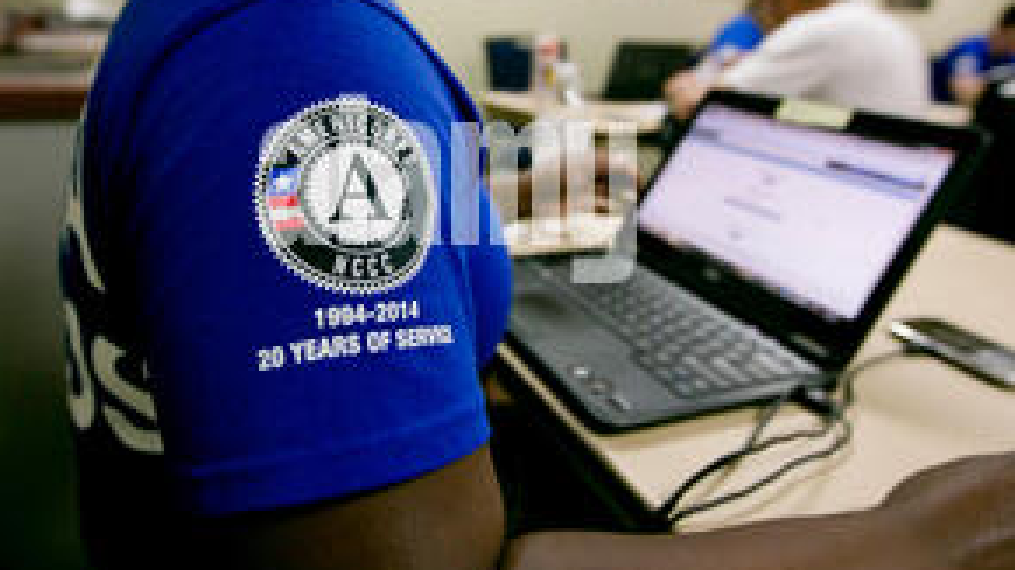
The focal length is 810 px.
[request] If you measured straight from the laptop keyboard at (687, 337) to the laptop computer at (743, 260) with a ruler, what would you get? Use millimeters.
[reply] Close to 90 millimeters.
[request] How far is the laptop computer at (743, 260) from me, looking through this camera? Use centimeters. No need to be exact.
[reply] Approximately 66 centimeters.
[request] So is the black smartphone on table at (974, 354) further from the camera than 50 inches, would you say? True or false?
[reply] false
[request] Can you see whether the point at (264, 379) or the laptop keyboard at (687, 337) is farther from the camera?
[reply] The farther one is the laptop keyboard at (687, 337).
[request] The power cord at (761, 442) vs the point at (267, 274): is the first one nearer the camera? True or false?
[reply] false
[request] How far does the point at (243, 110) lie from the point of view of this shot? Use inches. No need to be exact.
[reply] Estimated at 14 inches.
